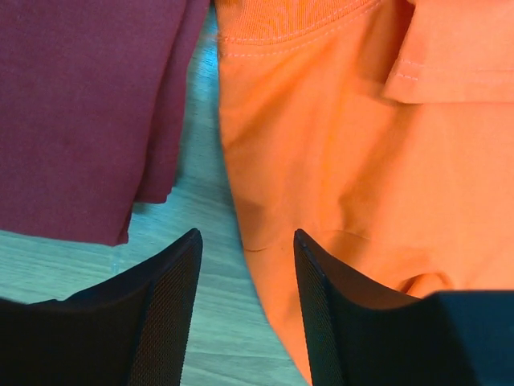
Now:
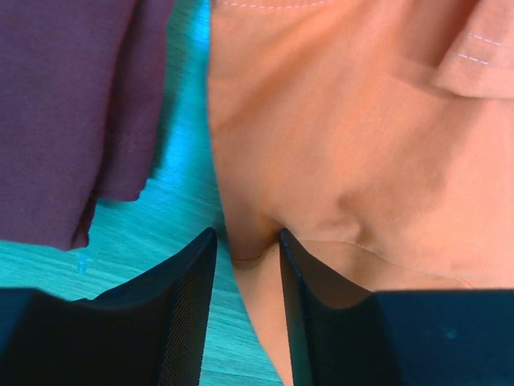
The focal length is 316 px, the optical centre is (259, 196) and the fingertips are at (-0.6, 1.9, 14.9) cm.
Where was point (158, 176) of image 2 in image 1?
[180, 184]
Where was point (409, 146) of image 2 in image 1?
[374, 145]
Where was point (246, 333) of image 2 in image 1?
[257, 316]
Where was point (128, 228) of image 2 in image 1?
[153, 230]
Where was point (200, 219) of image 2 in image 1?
[213, 217]
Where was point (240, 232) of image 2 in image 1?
[251, 227]
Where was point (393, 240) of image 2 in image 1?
[369, 220]
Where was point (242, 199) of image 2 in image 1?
[251, 198]
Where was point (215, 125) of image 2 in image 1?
[227, 143]
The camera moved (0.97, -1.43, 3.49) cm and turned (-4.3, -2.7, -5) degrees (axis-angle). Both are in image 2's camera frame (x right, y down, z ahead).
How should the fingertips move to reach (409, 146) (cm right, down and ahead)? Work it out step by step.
Match in image 1: (374, 145)
Lens distortion: small
With the camera's turn undone = (374, 145) rotated by (4.3, 2.7, 5) degrees = (398, 130)
Parallax in y = 130 - 146 = -16 px
Pixels from centre = 130 - 196 = -66 px
Depth = (focal length · move down - pixels from centre · move ahead) / parallax = (316 · (-1.43) - (-66) · 3.49) / (-16) = (-451.88 - (-230.34)) / (-16) = -221.54 / (-16) = 13.8 cm
Right of the camera = (x - centre x) · depth / focal length = (409 - 259) · 13.8 / 316 = 6.6 cm
Down from the camera = (y - centre y) · depth / focal length = (146 - 196) · 13.8 / 316 = -2.2 cm
From the fingertips = (right, down, depth) - fingertips = (6.6, -2.2, 13.8) - (-0.6, 1.9, 14.9) = (7.2, -4.1, -1.1) cm
Between the fingers? no
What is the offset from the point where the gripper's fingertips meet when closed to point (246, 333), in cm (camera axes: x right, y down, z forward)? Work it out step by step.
Match in image 1: (257, 316)
Lens distortion: small
With the camera's turn undone = (257, 316) rotated by (4.3, 2.7, 5) degrees = (263, 290)
Parallax in y = 290 - 333 = -43 px
Pixels from centre = 290 - 196 = 94 px
Depth = (focal length · move down - pixels from centre · move ahead) / parallax = (316 · (-1.43) - 94 · 3.49) / (-43) = (-451.88 - 328.06) / (-43) = -779.94 / (-43) = 18.1 cm
Right of the camera = (x - centre x) · depth / focal length = (246 - 259) · 18.1 / 316 = -0.7 cm
Down from the camera = (y - centre y) · depth / focal length = (333 - 196) · 18.1 / 316 = 7.8 cm
From the fingertips = (right, down, depth) - fingertips = (-0.7, 7.8, 18.1) - (-0.6, 1.9, 14.9) = (-0.1, 5.9, 3.2) cm
Between the fingers? no
